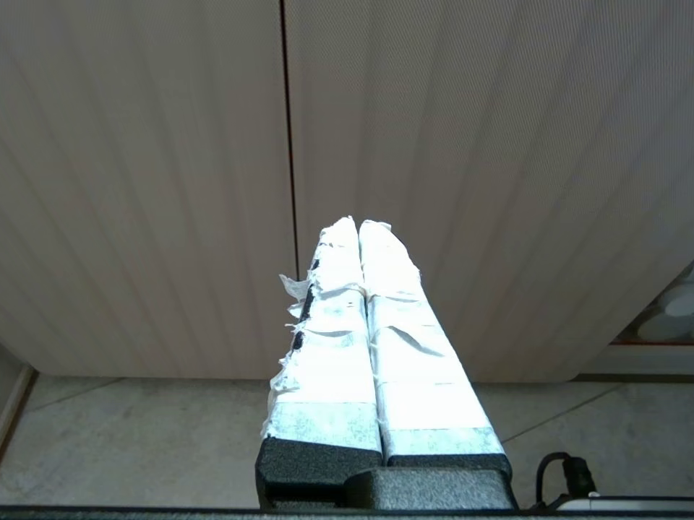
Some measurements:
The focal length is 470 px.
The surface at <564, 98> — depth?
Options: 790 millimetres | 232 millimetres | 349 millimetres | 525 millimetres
349 millimetres

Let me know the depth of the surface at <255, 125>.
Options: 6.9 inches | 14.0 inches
14.0 inches

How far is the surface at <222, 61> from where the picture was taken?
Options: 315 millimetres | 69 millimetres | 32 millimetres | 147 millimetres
315 millimetres

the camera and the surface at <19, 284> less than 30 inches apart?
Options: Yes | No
Yes

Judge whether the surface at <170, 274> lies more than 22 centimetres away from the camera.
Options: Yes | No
Yes

